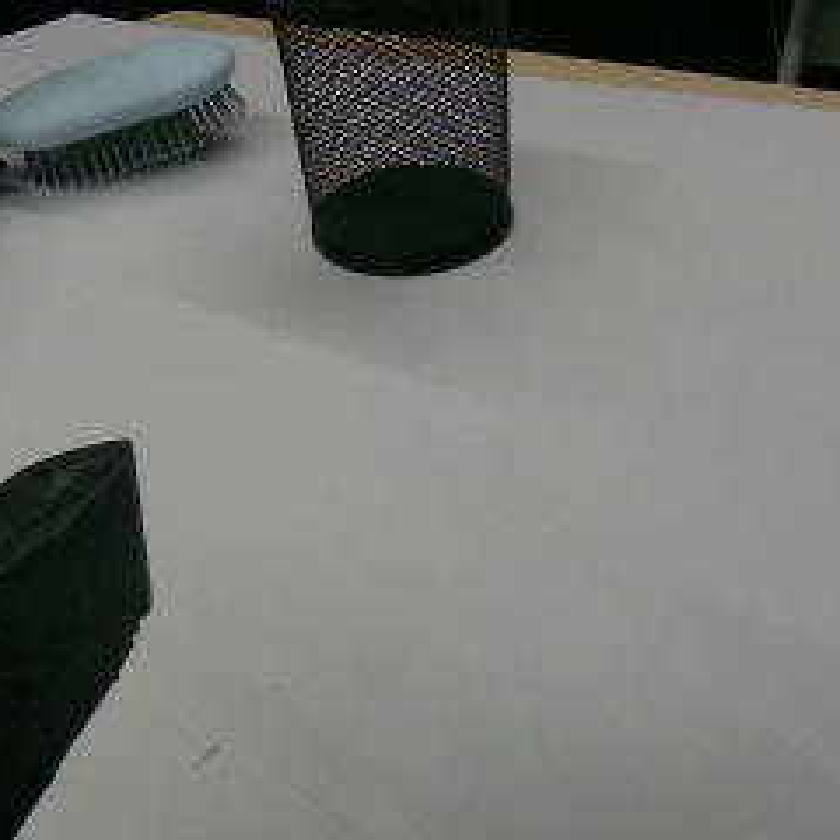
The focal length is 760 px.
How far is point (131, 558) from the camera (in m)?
0.081
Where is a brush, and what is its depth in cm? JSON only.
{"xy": [131, 110], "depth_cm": 34.7}
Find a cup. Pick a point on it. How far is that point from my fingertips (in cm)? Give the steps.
Where the fingertips would meet: pixel (503, 463), depth ≈ 11.2 cm
Cup: pixel (397, 61), depth ≈ 23.5 cm
Ahead = object depth − fingertip depth = 23.5 − 11.2 = 12.3 cm
Right of the fingertips ≈ -2.3 cm
Down from the fingertips ≈ -11.7 cm
Straight-line distance = √(ahead² + right² + down²) = √(12.3² + (-2.3)² + (-11.7)²) = 17.1 cm
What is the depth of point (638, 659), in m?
0.167
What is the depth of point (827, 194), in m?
0.308
